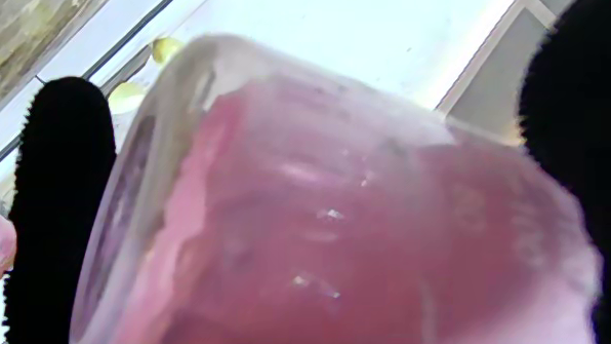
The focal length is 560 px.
Which sits closer to the camera, point column 203, row 188 or point column 160, row 42, in this frame? Answer in a sentence. Answer: Out of point column 203, row 188 and point column 160, row 42, closest to the camera is point column 203, row 188.
If you measured straight from point column 233, row 131 to point column 221, row 325 with a ruler, what would you get? Answer in centimeters. Roughly is fine. Answer in a sentence. Answer: The actual distance between point column 233, row 131 and point column 221, row 325 is close to 3 centimetres.
what is distance of point column 497, row 251 to the camera
Answer in centimeters. Roughly is fine. Answer in a sentence. Answer: Point column 497, row 251 appears at a camera distance of 9 centimetres.
